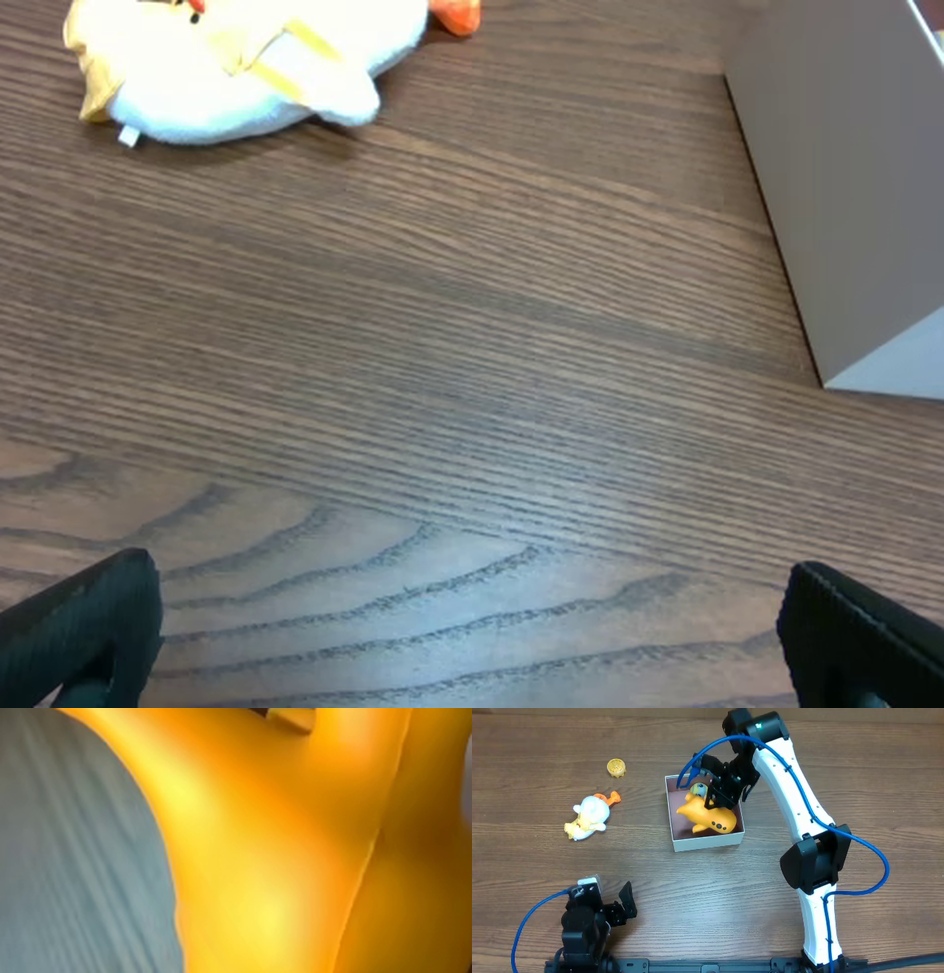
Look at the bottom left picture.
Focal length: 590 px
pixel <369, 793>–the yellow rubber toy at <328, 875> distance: 1.4 cm
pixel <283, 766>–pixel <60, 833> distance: 26.8 cm
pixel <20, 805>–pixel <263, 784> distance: 29.2 cm
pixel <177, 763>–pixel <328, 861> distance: 3.2 cm
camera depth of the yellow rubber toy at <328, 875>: 8.8 cm
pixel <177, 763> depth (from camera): 10.2 cm
